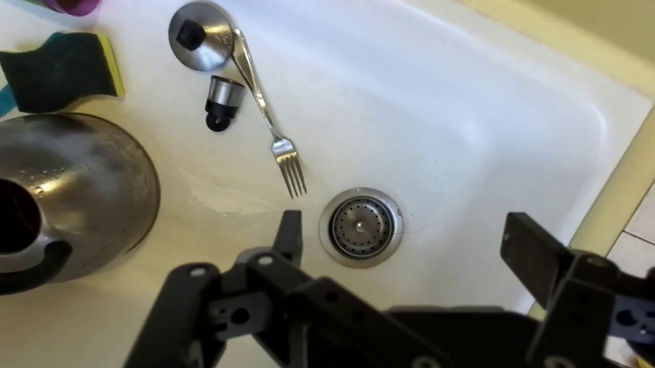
Putting the grey-ringed sink drain into the spot the sponge currently occupies means moving it which way in the image, left or right? -> Left.
Measuring each object's horizontal distance from the right edge of the image, which is farther, the sponge or the metal-and-black cap @ (223, 101)? -> The sponge.
Counting pixel columns from the left edge, does the metal-and-black cap @ (223, 101) come before the middle column? -> Yes.
